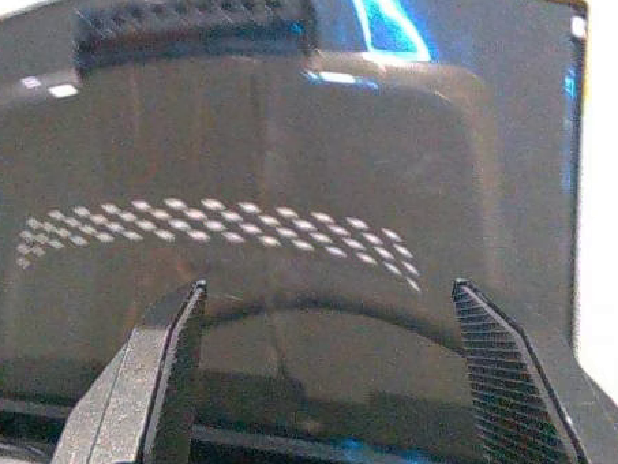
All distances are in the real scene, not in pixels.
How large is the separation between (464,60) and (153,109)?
0.176m

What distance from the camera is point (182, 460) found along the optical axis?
0.085 m

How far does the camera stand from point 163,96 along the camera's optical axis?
1.050 ft

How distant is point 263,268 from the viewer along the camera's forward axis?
318 mm

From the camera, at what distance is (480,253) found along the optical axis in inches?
11.36

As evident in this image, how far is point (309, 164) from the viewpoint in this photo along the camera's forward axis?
305mm

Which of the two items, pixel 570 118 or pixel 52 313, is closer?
pixel 570 118

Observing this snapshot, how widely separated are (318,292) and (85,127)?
0.178 metres

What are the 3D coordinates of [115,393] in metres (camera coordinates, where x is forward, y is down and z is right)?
(0.075, 0.023, -0.027)

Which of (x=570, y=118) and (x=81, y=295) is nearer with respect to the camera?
(x=570, y=118)

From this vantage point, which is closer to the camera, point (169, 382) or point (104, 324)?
point (169, 382)

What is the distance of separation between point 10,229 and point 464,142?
289 mm

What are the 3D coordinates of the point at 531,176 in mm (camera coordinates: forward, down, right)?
(280, -27, 109)

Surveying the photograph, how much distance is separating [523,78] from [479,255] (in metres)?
0.090

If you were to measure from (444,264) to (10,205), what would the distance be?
277 mm

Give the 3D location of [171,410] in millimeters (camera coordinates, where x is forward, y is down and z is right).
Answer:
(80, 26, -20)

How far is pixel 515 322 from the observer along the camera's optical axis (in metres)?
0.090

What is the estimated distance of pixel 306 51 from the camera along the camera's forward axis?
0.298 m

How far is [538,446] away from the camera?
0.258 feet

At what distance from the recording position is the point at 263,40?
0.302 metres

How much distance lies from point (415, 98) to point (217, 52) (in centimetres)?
11.3

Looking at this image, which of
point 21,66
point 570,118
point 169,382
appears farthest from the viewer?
point 21,66

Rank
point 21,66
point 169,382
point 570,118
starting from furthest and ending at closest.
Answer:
point 21,66
point 570,118
point 169,382
